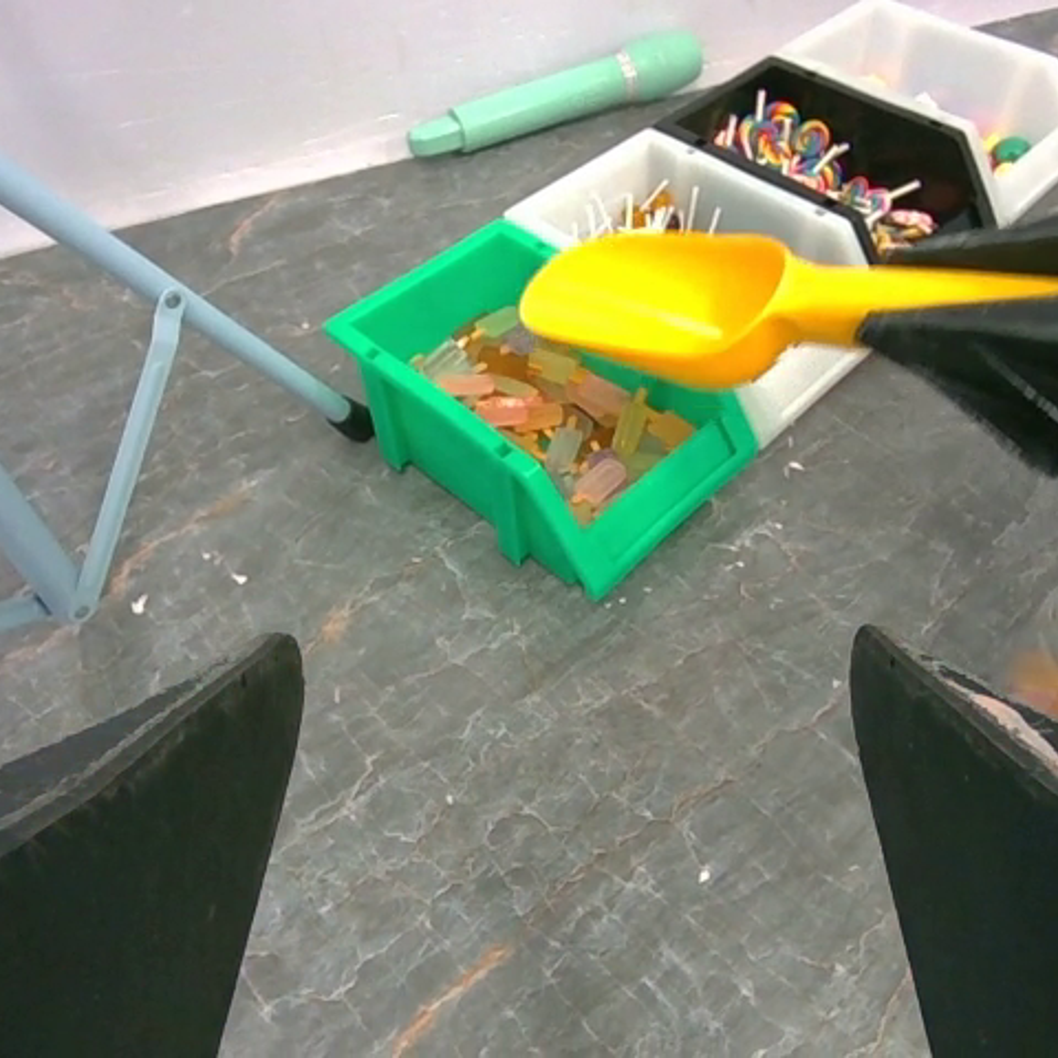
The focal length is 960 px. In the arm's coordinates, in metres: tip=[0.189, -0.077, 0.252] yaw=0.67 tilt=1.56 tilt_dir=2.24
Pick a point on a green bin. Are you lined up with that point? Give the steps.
Green bin: at (395, 325)
Spot straight below the gripper: (594, 1015)
Error right in the image ≈ -0.095 m
Error up in the image ≈ 0.301 m
Image right, in the arm's axes = (cos(yaw), sin(yaw)) = (cos(0.67), sin(0.67)) = (0.784, 0.621)
Image up, in the arm's axes = (-sin(yaw), cos(yaw)) = (-0.621, 0.784)
Move = error right * image right + error up * image up = -0.095 * (0.784, 0.621) + 0.301 * (-0.621, 0.784) = (-0.261, 0.177) m
Target = tip + move = (0.189, -0.077) + (-0.261, 0.177) = (-0.072, 0.100) m
Length of the move = sqrt((-0.261)^2 + 0.177^2) = 0.315 m
Lined up (within 0.02 m)? 0.315 >= 0.02, so no
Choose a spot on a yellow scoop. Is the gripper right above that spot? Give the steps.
Yellow scoop: at (688, 303)
Spot straight below the gripper: (594, 1015)
Error right in the image ≈ 0.041 m
Error up in the image ≈ 0.226 m
Image right, in the arm's axes = (cos(yaw), sin(yaw)) = (cos(0.67), sin(0.67)) = (0.784, 0.621)
Image up, in the arm's axes = (-sin(yaw), cos(yaw)) = (-0.621, 0.784)
Move = error right * image right + error up * image up = 0.041 * (0.784, 0.621) + 0.226 * (-0.621, 0.784) = (-0.108, 0.203) m
Target = tip + move = (0.189, -0.077) + (-0.108, 0.203) = (0.081, 0.126) m
Length of the move = sqrt((-0.108)^2 + 0.203^2) = 0.230 m
Lined up (within 0.02 m)? 0.230 >= 0.02, so no
